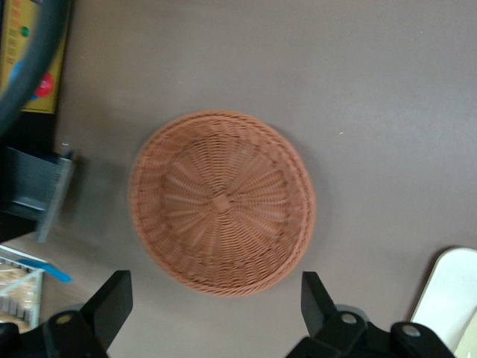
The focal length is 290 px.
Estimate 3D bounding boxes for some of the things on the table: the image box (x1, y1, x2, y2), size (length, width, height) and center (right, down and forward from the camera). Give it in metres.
1. brown wicker basket: [130, 110, 315, 296]; [0.284, 0.281, 0.057]; [-0.032, 0.040, 0.463] m

